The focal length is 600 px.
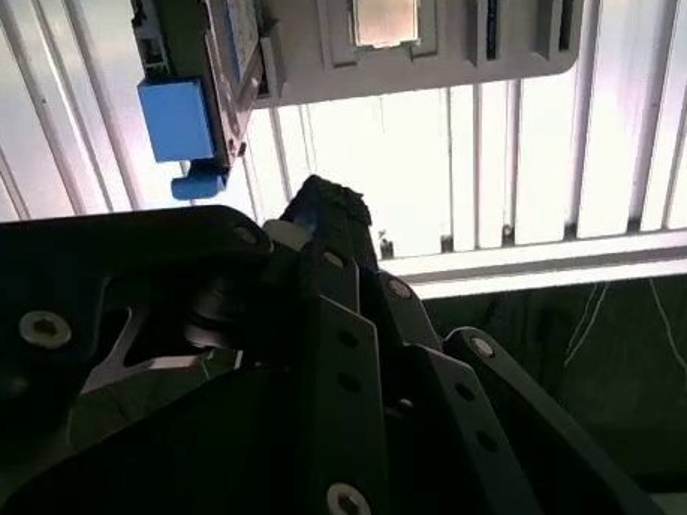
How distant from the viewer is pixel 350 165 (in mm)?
372

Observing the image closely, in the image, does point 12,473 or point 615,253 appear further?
point 615,253

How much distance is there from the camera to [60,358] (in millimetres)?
67

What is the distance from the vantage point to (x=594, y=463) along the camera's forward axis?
3.91 inches

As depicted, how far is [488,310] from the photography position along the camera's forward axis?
146.2 centimetres

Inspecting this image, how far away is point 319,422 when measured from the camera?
74mm

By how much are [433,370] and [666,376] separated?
1.732 m

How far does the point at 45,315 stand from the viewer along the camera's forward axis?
71mm

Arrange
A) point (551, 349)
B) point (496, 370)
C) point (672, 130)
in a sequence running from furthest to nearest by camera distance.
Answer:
point (551, 349) > point (672, 130) > point (496, 370)

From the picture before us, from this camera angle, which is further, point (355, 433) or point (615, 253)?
point (615, 253)

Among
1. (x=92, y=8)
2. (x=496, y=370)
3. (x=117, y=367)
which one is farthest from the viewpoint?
(x=92, y=8)

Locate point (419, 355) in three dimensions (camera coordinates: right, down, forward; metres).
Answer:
(0.013, 0.017, 0.104)

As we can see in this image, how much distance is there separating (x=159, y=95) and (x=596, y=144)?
0.281 meters

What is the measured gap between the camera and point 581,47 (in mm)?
339

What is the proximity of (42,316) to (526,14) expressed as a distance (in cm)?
31.1

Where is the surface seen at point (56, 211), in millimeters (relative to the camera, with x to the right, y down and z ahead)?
(-194, -31, 384)

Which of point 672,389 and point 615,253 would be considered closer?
point 615,253

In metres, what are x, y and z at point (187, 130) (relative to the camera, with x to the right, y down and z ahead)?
(-0.051, -0.041, 0.190)

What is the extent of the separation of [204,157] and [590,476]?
0.494ft

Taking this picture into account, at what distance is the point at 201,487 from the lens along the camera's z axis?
6.7 cm

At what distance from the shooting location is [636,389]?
5.330 feet

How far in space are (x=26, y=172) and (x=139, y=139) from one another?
82 millimetres

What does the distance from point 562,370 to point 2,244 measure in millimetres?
1642
